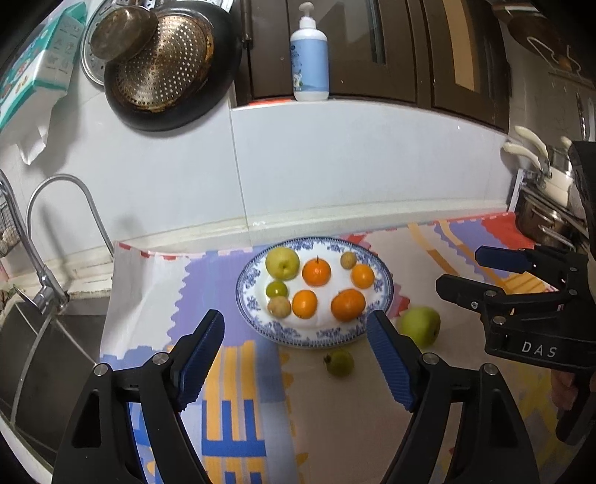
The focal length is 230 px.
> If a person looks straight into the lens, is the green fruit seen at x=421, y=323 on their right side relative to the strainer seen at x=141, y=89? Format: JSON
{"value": "no"}
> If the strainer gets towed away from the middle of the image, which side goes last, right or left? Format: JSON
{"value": "right"}
